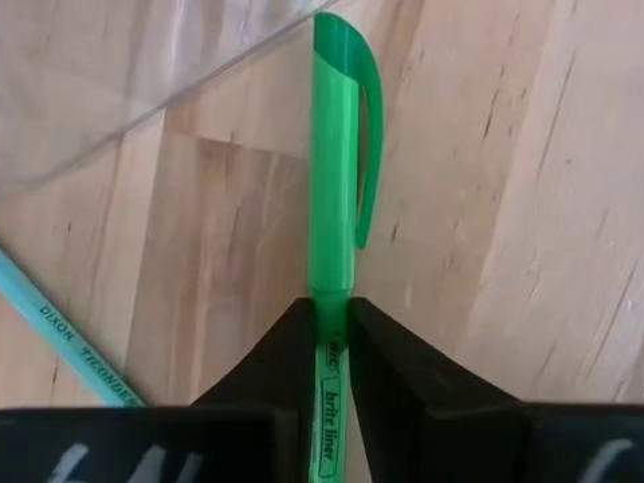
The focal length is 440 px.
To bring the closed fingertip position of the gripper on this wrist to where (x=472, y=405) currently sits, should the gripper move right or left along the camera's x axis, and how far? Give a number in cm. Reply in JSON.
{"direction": "right", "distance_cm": 1.7}

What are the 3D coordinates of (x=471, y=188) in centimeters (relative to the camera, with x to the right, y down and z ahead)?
(3.7, -1.3, 11.1)

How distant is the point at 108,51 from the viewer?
107 mm

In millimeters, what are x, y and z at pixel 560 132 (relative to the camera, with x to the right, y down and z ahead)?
(58, -27, 109)

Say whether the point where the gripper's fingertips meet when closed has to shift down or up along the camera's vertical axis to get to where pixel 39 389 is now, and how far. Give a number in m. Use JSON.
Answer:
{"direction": "down", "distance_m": 0.024}

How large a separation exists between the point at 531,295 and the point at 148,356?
0.341ft

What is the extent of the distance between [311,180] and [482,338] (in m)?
0.061

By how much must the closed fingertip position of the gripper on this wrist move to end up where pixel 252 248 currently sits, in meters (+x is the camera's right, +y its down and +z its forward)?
(-0.022, -0.017, 0.005)

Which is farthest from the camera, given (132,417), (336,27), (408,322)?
(408,322)

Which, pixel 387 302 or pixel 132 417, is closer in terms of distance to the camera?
pixel 132 417

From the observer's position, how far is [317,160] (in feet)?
0.330

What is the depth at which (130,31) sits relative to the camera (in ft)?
0.350

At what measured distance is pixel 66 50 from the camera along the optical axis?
0.107 metres

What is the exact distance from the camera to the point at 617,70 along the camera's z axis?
0.107 metres

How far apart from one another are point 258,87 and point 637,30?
9.0cm

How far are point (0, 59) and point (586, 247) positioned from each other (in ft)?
0.520

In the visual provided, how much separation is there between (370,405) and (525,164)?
7.0 cm

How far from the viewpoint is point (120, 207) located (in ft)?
0.370

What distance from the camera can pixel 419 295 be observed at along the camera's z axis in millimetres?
115

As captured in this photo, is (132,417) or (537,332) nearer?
(132,417)

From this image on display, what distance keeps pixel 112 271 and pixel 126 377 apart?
31mm

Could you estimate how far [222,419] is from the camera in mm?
34

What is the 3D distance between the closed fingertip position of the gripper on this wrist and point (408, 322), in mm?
21

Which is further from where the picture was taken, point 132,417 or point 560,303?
point 560,303

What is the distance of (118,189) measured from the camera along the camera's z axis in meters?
0.112

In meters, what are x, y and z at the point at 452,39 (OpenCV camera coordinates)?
(0.031, -0.049, 0.107)

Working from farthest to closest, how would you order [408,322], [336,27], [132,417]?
[408,322]
[336,27]
[132,417]
